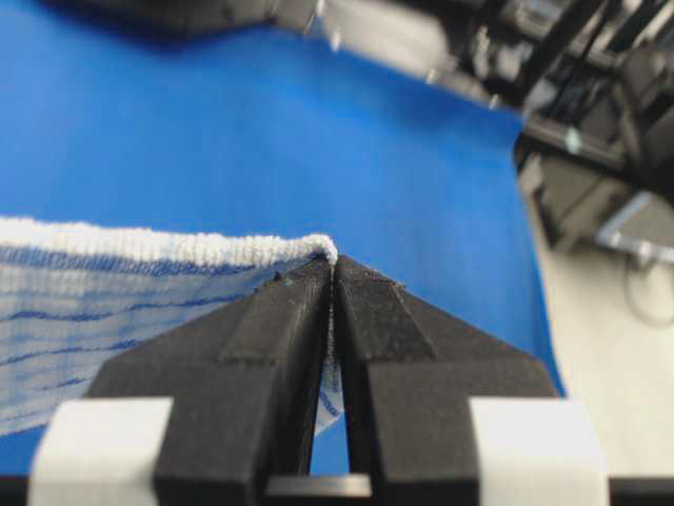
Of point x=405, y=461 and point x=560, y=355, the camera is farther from point x=560, y=355.
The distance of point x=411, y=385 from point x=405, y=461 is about 0.016 meters.
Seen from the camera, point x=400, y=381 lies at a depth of 0.090 meters.
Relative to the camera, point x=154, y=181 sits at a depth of 0.368 meters.
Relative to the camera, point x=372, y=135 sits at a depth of 0.471 meters.
